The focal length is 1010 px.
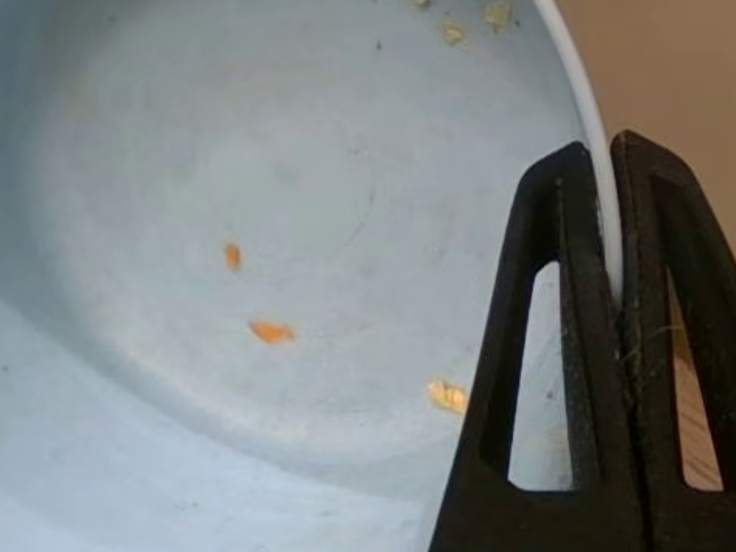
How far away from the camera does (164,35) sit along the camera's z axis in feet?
0.587

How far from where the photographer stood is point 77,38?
0.179 metres

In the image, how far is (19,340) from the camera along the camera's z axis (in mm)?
184

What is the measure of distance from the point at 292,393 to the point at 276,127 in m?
0.049

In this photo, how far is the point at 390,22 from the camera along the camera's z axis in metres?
0.168

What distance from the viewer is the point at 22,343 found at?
184 millimetres

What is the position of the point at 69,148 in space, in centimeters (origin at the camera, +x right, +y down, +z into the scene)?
(-5.2, -2.3, 18.7)

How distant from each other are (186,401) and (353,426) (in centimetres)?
3.1

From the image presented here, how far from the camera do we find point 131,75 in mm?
183

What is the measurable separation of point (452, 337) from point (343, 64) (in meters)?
0.052

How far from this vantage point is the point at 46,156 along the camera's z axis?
0.186 m

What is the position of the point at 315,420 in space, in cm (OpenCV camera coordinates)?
(-0.9, 2.6, 19.1)

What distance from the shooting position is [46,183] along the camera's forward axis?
0.187 m

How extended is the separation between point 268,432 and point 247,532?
0.019 meters

